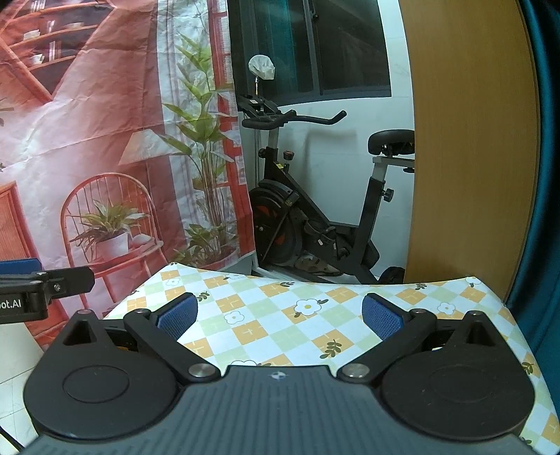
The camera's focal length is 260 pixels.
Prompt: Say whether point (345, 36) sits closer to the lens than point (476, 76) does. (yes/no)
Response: no

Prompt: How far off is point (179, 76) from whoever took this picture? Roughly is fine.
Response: 90 centimetres

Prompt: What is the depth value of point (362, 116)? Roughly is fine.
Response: 115 centimetres

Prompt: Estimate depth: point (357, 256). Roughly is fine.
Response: 111 centimetres

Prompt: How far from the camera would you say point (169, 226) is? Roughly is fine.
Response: 103 centimetres

